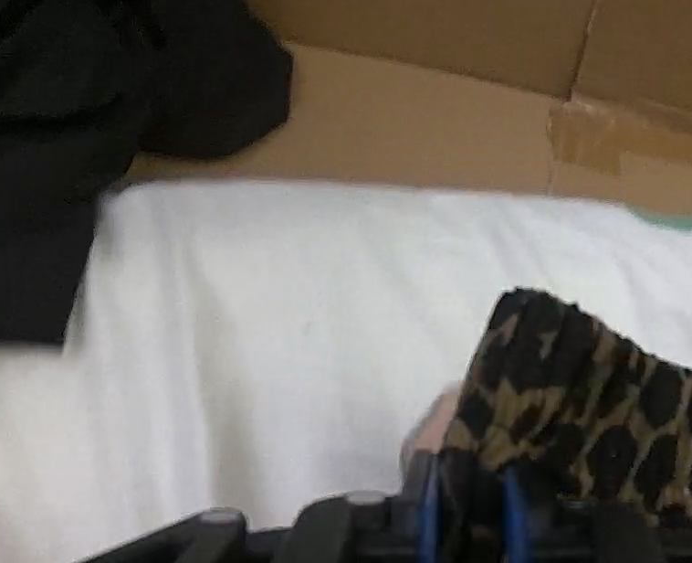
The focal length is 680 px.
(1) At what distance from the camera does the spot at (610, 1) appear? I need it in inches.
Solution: approximately 13.6 in
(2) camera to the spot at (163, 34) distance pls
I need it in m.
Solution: approximately 0.351 m
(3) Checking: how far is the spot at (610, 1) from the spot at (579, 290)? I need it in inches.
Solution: approximately 7.2 in
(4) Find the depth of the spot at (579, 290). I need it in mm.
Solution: approximately 283 mm
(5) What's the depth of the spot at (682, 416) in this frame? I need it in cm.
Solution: approximately 16.3 cm
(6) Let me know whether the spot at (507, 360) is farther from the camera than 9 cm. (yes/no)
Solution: yes
